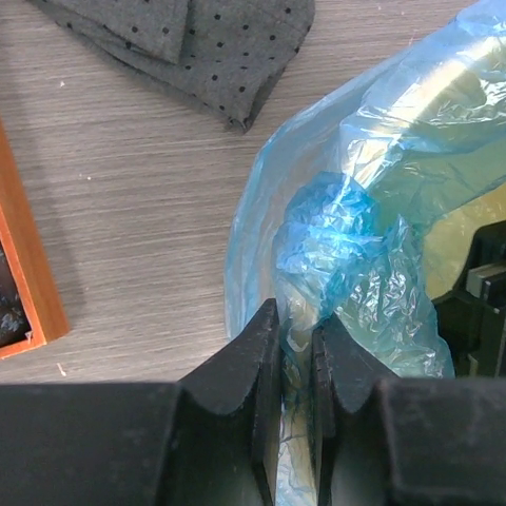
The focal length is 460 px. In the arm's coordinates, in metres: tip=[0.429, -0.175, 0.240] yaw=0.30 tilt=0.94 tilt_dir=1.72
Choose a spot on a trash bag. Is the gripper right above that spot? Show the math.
Trash bag: at (380, 171)
Spot straight below the gripper: (245, 293)
Error right in the image: about 0.016 m
Error up in the image: about 0.039 m
Image right, in the arm's axes = (cos(yaw), sin(yaw)) = (cos(0.30), sin(0.30)) = (0.955, 0.296)
Image up, in the arm's axes = (-sin(yaw), cos(yaw)) = (-0.296, 0.955)
Move = error right * image right + error up * image up = 0.016 * (0.955, 0.296) + 0.039 * (-0.296, 0.955) = (0.004, 0.042) m
Goal = tip + move = (0.429, -0.175) + (0.004, 0.042) = (0.433, -0.133) m
Length of the move = sqrt(0.004^2 + 0.042^2) = 0.042 m
Lined up (within 0.02 m)? 0.042 >= 0.02, so no
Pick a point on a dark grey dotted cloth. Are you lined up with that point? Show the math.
Dark grey dotted cloth: at (209, 47)
Spot straight below the gripper: (245, 293)
Error right in the image: about -0.031 m
Error up in the image: about 0.180 m
Image right, in the arm's axes = (cos(yaw), sin(yaw)) = (cos(0.30), sin(0.30)) = (0.955, 0.296)
Image up, in the arm's axes = (-sin(yaw), cos(yaw)) = (-0.296, 0.955)
Move = error right * image right + error up * image up = -0.031 * (0.955, 0.296) + 0.180 * (-0.296, 0.955) = (-0.083, 0.163) m
Goal = tip + move = (0.429, -0.175) + (-0.083, 0.163) = (0.346, -0.012) m
Length of the move = sqrt((-0.083)^2 + 0.163^2) = 0.183 m
Lined up (within 0.02 m)? 0.183 >= 0.02, so no
